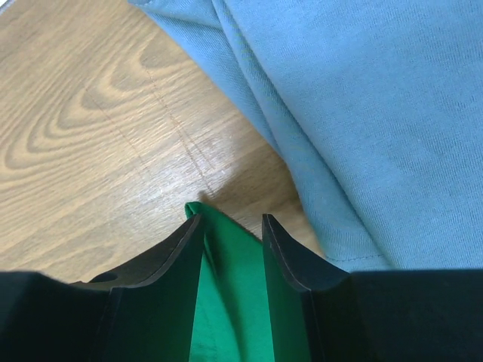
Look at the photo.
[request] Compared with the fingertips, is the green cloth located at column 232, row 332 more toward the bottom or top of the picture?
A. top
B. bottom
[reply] B. bottom
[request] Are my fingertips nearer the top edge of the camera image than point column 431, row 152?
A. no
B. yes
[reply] A. no
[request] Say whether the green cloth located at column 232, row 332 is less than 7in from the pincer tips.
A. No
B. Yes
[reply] B. Yes
